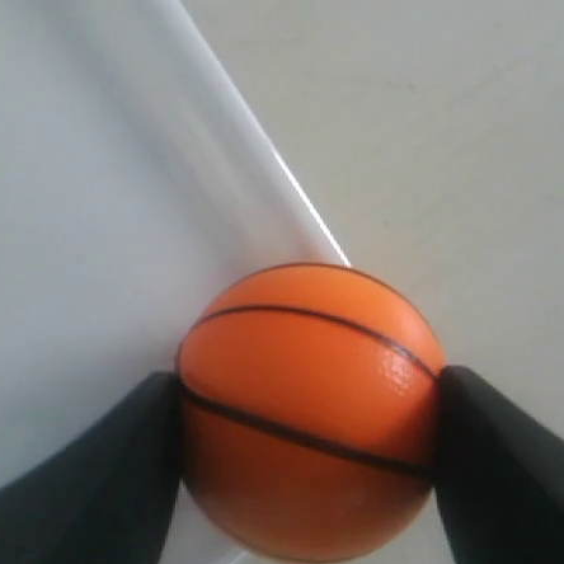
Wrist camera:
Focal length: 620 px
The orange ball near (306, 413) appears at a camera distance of 10 cm.
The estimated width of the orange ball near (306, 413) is 4 cm.
